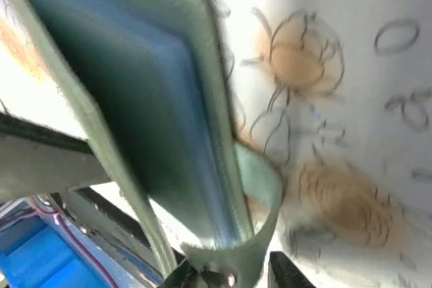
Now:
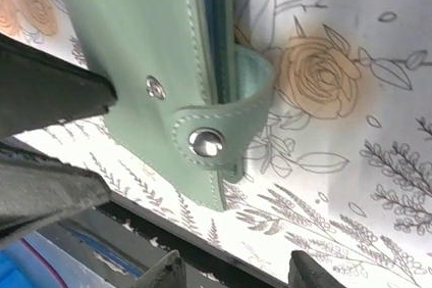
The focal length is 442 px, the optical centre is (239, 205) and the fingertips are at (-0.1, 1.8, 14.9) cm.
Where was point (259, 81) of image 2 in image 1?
[274, 191]
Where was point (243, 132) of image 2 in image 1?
[257, 264]
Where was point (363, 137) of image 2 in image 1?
[396, 271]
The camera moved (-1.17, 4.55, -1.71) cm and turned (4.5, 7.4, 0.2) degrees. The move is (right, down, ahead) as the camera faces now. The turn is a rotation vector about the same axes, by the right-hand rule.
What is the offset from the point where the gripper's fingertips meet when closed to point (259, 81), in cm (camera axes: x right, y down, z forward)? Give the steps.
Same point in image 1: (274, 191)
Lens distortion: small
Corrected for the turn = (274, 191) rotated by (-4.5, -7.4, -0.2) degrees = (217, 226)
Parallax in y = 226 − 81 = 145 px
Pixels from centre = 226 − 205 = 21 px
Depth = (focal length × move down − pixels from centre × move ahead) / parallax = (442 × 4.55 − 21 × (-1.71)) / 145 = (2011.1 − (-35.91)) / 145 = 2047.01 / 145 = 14.1 cm
Right of the camera = (x − centre x) × depth / focal length = (259 − 239) × 14.1 / 442 = 0.6 cm
Down from the camera = (y − centre y) × depth / focal length = (81 − 205) × 14.1 / 442 = -4.0 cm
From the fingertips = (right, down, depth) − fingertips = (0.6, -4.0, 14.1) − (-0.1, 1.8, 14.9) = (0.7, -5.8, -0.8) cm
Would closing now pinch that exact spot? no
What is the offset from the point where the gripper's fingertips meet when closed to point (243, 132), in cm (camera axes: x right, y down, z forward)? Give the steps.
Same point in image 1: (257, 264)
Lens distortion: small
Corrected for the turn = (257, 264) rotated by (-4.5, -7.4, -0.2) degrees = (200, 300)
Parallax in y = 300 − 132 = 168 px
Pixels from centre = 300 − 205 = 95 px
Depth = (focal length × move down − pixels from centre × move ahead) / parallax = (442 × 4.55 − 95 × (-1.71)) / 168 = (2011.1 − (-162.45)) / 168 = 2173.55 / 168 = 12.9 cm
Right of the camera = (x − centre x) × depth / focal length = (243 − 239) × 12.9 / 442 = 0.1 cm
Down from the camera = (y − centre y) × depth / focal length = (132 − 205) × 12.9 / 442 = -2.1 cm
From the fingertips = (right, down, depth) − fingertips = (0.1, -2.1, 12.9) − (-0.1, 1.8, 14.9) = (0.2, -3.9, -2.0) cm
Would closing now pinch that exact spot? no
